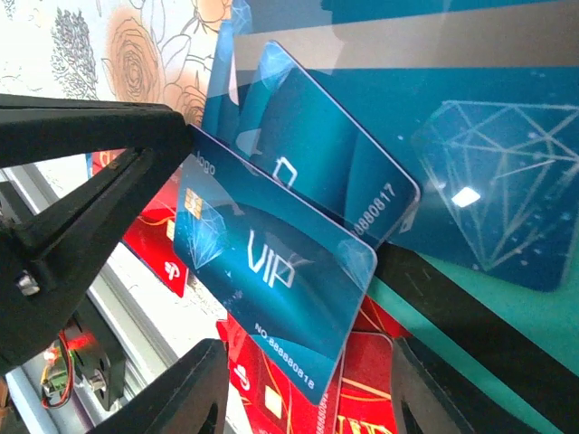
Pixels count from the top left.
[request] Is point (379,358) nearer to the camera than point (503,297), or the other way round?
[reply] point (503,297)
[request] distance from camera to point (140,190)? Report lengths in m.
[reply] approx. 0.124m
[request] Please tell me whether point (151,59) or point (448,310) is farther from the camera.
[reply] point (151,59)
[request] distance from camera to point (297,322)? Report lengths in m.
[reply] approx. 0.109m
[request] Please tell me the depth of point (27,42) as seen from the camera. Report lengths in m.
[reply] approx. 0.223m
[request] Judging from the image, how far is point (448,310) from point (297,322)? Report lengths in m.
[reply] approx. 0.044m
